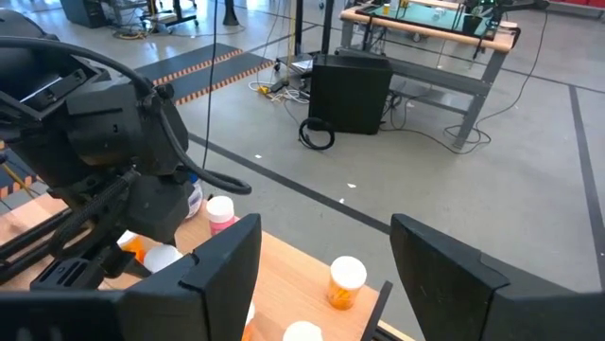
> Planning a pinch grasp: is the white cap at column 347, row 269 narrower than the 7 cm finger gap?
yes
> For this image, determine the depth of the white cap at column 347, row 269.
~394 mm
